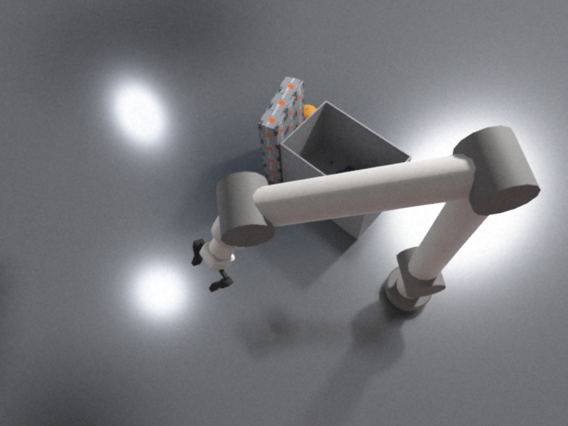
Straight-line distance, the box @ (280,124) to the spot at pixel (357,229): 373 mm.
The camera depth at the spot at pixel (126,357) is 1207 mm.
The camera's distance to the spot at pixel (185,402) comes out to 1150 mm.
